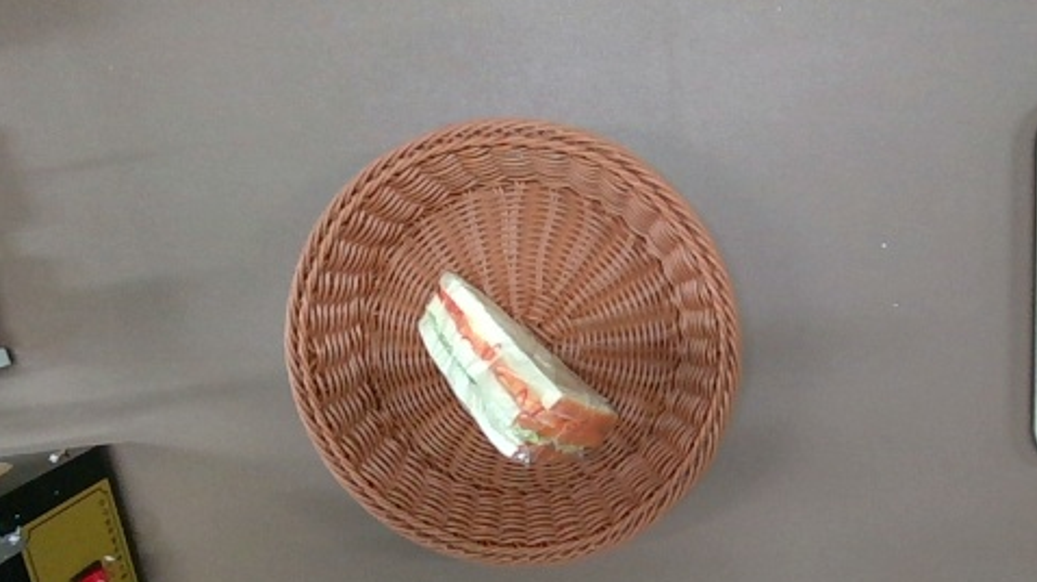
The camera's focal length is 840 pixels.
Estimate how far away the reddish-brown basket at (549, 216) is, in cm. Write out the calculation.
True size ≈ 29.0 cm
Edge pixels: (287, 342), (738, 342)
Size in pixels = 738 − 287 = 451 px
Depth = focal length × true size ÷ size in pixels = 840 × 29.0 ÷ 451 = 54.0 cm
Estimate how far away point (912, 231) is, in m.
0.581
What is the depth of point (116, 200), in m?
0.572
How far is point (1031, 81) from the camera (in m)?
0.559
